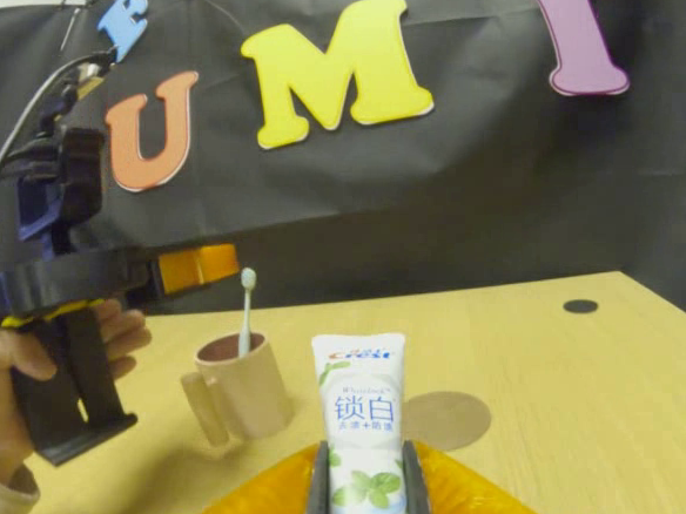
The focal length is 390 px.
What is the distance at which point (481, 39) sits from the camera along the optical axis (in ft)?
1.757

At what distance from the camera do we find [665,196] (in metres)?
0.459

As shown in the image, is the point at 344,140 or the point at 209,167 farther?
the point at 209,167

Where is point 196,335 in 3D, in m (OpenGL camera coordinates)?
(-0.269, -0.157, -0.638)

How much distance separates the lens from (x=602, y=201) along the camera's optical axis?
52.1 centimetres

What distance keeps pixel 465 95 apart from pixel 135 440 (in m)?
0.736

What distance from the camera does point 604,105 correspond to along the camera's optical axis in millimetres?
471

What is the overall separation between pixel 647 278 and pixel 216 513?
72.2 centimetres

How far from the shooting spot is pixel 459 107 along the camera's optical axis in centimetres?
58.0

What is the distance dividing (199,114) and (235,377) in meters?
0.714

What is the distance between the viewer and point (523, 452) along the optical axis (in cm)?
22.0

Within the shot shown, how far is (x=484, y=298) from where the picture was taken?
22.08 inches

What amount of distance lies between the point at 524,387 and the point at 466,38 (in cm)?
64.4

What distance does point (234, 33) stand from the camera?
70.5 centimetres

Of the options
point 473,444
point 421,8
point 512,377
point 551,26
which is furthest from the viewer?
point 421,8

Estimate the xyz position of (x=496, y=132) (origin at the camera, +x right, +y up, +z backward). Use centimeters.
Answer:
(25.2, 24.4, -56.5)

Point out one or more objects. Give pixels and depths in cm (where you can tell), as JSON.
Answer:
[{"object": "cup", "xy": [242, 389], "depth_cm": 28.6}, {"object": "toothbrush", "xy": [246, 313]}, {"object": "white toothpaste tube", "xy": [362, 412], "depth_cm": 12.9}, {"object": "round brown coaster", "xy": [445, 420], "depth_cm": 28.5}]

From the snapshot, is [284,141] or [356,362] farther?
[284,141]
